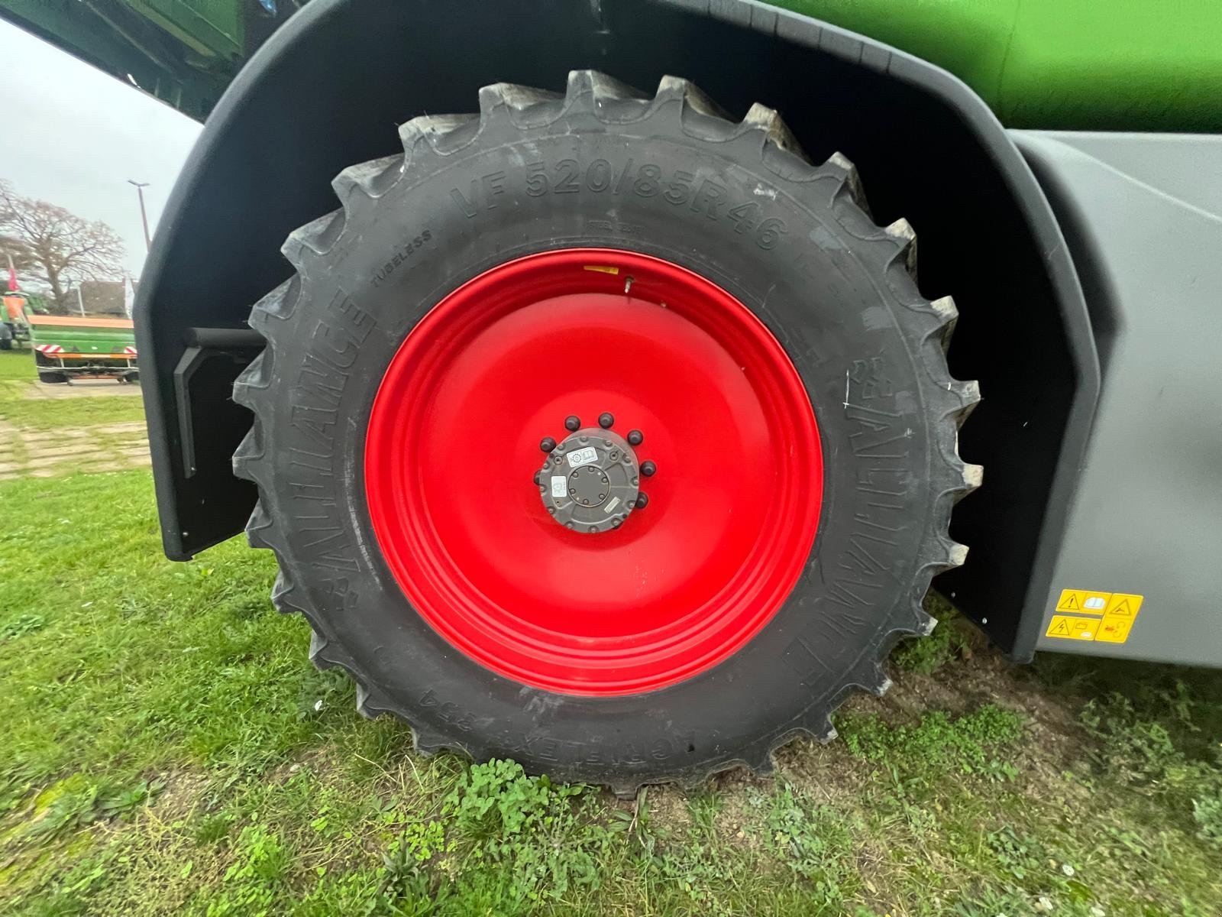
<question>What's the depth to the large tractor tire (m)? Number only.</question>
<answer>2.04</answer>
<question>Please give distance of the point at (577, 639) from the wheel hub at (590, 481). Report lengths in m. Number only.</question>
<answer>0.49</answer>
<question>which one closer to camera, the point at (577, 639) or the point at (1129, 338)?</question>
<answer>point at (1129, 338)</answer>
